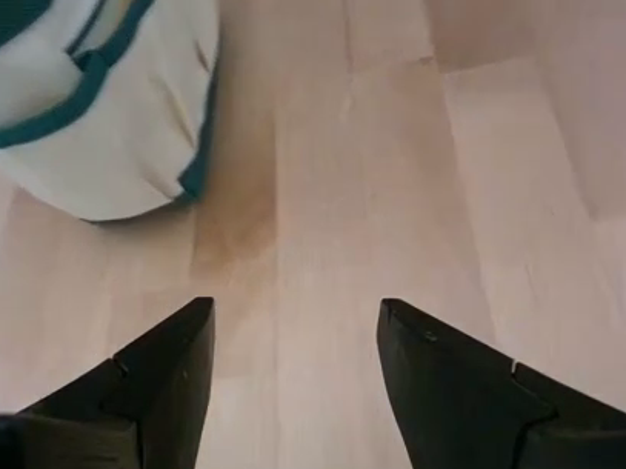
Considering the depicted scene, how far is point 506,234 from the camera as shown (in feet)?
0.784

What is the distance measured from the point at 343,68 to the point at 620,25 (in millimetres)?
142

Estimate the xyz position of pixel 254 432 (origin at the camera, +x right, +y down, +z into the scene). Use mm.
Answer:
(-27, 89, 222)

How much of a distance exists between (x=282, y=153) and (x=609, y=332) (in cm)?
17.8

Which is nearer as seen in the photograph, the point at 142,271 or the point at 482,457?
the point at 482,457

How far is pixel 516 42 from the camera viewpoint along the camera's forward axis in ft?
0.938

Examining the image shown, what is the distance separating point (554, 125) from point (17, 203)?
0.330 m

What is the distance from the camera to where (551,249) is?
232 millimetres

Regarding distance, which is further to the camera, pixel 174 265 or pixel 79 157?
pixel 174 265

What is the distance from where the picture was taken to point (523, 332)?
21.9 cm

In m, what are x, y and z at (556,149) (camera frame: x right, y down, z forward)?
(0.114, -0.040, 0.252)

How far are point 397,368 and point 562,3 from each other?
0.896 feet

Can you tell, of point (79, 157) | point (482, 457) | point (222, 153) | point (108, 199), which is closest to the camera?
point (482, 457)

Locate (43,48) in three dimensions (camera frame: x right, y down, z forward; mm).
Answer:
(-99, -69, 171)

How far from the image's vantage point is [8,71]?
6.63 inches

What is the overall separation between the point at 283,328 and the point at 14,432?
0.211 m

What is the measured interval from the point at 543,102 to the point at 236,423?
218mm

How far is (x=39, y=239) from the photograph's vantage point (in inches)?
11.94

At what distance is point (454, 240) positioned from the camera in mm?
243

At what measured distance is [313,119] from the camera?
0.969ft

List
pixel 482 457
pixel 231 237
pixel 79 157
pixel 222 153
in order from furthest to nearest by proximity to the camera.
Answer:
pixel 222 153 > pixel 231 237 > pixel 79 157 > pixel 482 457

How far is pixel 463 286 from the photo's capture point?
0.762 feet

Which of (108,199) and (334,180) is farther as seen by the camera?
(334,180)
